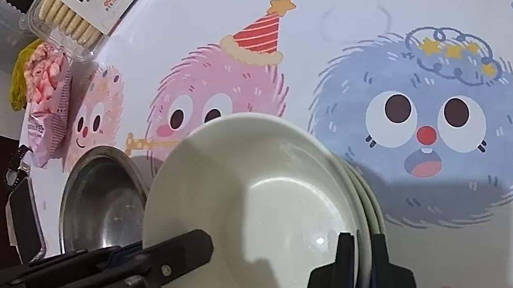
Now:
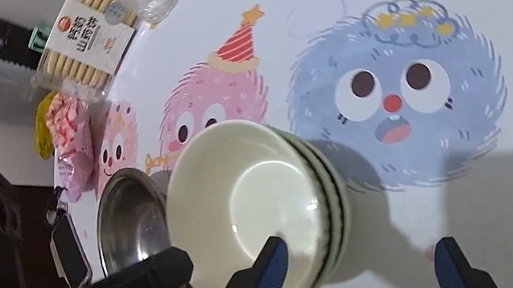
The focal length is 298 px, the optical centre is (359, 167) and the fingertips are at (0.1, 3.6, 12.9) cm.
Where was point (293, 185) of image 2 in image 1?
[309, 205]
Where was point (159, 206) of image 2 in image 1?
[142, 196]
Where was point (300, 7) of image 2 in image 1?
[338, 9]
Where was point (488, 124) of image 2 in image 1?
out of view
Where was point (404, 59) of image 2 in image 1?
[445, 92]
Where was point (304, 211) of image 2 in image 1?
[312, 237]
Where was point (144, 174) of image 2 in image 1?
[125, 156]
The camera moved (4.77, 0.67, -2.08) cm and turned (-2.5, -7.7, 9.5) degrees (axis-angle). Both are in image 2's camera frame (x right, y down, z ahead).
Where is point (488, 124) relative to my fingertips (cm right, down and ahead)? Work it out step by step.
Same point in image 1: out of view, so can't triangulate
Estimated depth: about 20.8 cm
Right of the camera: about 9.7 cm
Down from the camera: about -3.2 cm
Offset = (right, down, depth) - fingertips = (9.7, -3.2, 20.8) - (0.1, 3.6, 12.9) = (9.6, -6.8, 7.9) cm
Between the fingers? no
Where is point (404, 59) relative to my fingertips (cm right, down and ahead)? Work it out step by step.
Same point in image 1: (445, 92)
Lens distortion: small
Corrected for the turn = (445, 92) rotated by (2.5, 7.7, -9.5) degrees = (476, 57)
Shift in x = 476 - 404 = 72 px
Pixels from centre = 476 - 359 = 117 px
Depth = (focal length * move right - pixels from centre * move ahead) / shift = (298 * 4.77 - 117 * (-2.08)) / 72 = (1421.46 - (-243.36)) / 72 = 1664.82 / 72 = 23.1 cm
Right of the camera: about 3.7 cm
Down from the camera: about -8.8 cm
Offset = (right, down, depth) - fingertips = (3.7, -8.8, 23.1) - (0.1, 3.6, 12.9) = (3.6, -12.4, 10.2) cm
Between the fingers? no
